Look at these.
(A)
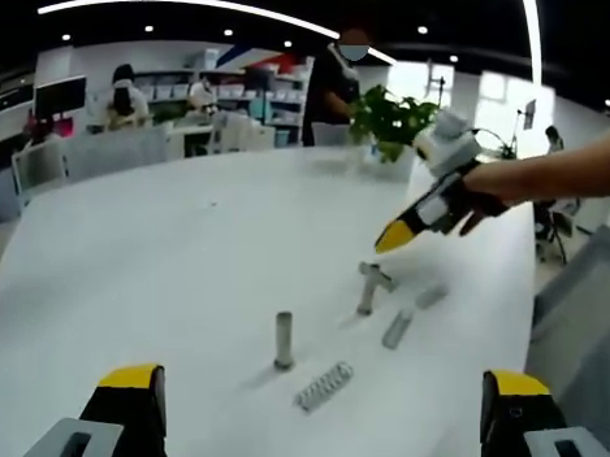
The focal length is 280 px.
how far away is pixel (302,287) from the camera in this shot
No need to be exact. 322 millimeters
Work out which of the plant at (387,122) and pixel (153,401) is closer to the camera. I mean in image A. Pixel (153,401)
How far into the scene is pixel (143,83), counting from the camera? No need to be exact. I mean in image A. 3506 millimeters
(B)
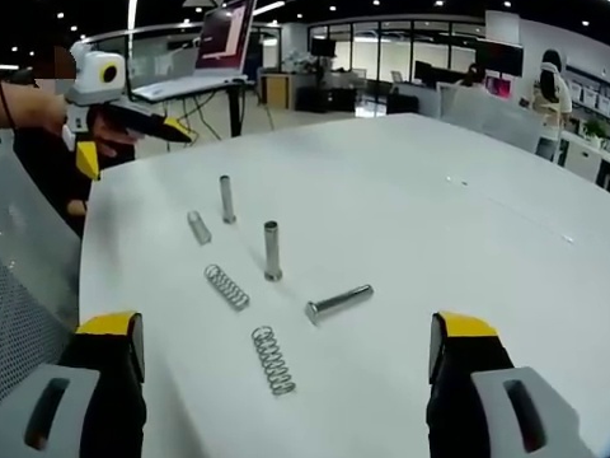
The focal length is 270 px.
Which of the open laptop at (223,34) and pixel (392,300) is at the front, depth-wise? Pixel (392,300)
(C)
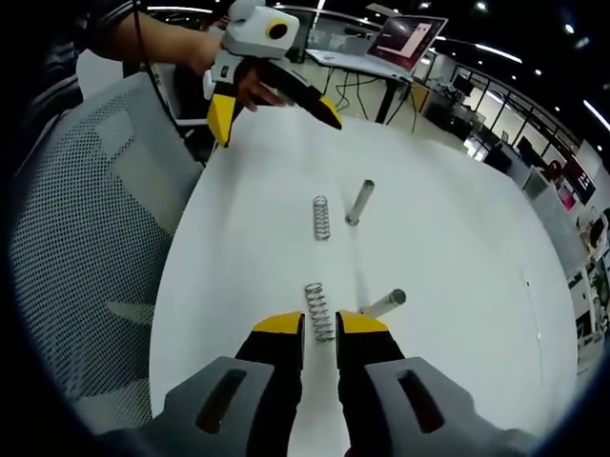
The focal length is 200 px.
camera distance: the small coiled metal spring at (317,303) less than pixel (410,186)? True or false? True
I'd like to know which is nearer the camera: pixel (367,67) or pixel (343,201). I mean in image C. Pixel (343,201)
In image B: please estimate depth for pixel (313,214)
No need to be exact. 347 millimeters
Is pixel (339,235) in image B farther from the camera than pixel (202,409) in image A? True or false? True
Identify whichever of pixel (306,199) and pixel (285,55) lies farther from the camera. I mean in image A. Pixel (285,55)
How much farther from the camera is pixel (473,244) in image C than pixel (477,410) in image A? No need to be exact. 93 millimeters
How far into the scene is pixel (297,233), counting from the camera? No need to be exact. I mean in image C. 209 millimeters
